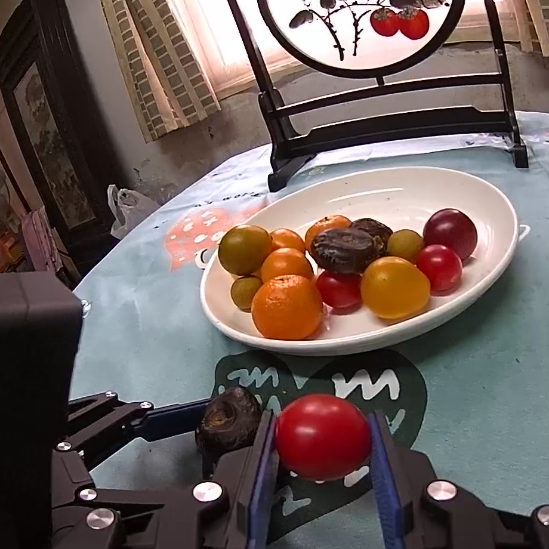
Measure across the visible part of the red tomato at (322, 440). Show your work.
True size ≈ 2.8 cm
Endpoints: (318, 393), (327, 481)
Apparent size = √((327 - 318)² + (481 - 393)²) = 88 px
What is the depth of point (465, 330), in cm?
21.6
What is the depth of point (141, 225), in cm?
55.8
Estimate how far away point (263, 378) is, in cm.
23.8
